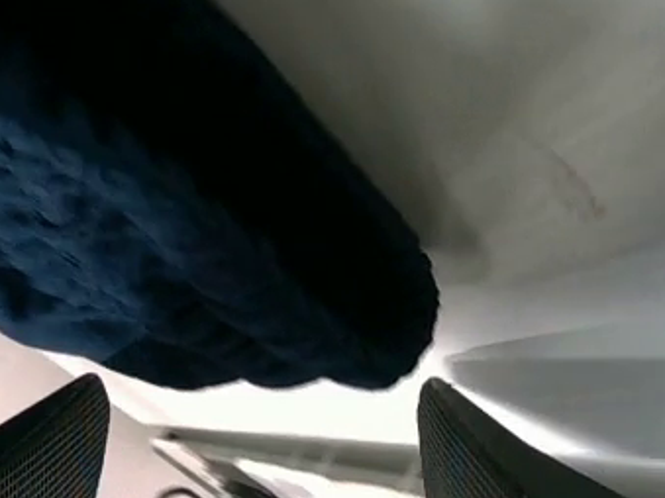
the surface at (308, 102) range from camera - 4.0 inches
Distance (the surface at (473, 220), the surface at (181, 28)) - 1.7 inches
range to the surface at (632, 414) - 4.8 inches
